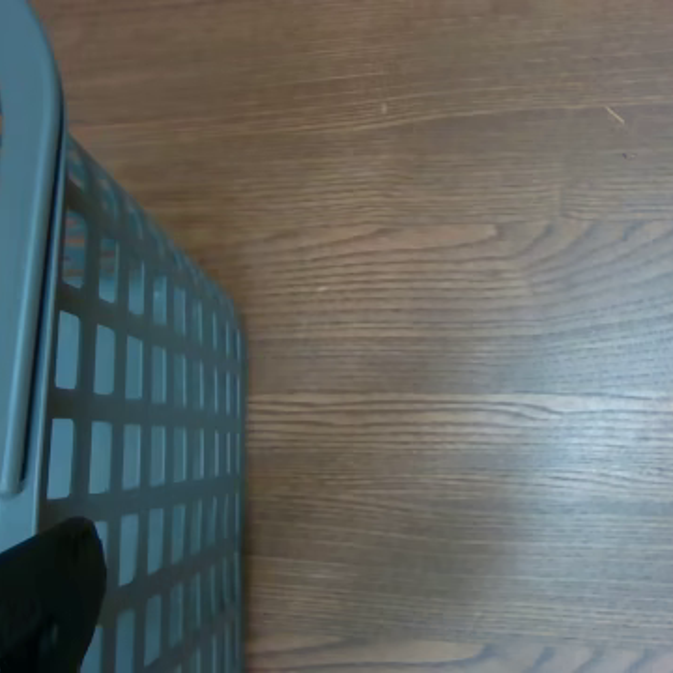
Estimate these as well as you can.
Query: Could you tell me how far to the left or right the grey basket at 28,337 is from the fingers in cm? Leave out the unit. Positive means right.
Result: -10.0
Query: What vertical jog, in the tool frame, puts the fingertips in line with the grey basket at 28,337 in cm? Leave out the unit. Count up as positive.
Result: 0.3
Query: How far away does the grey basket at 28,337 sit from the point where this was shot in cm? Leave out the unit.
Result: 15.7
